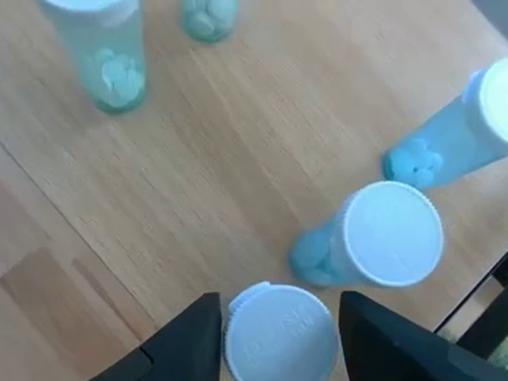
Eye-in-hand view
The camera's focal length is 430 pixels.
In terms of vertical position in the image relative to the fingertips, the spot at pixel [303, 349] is further down.
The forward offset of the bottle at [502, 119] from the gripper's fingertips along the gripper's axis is 0.019 metres.
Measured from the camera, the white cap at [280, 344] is 0.093 metres away.
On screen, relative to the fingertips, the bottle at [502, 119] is higher.
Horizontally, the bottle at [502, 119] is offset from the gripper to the right.
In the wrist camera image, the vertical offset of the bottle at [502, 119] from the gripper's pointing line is 0.045 metres up.
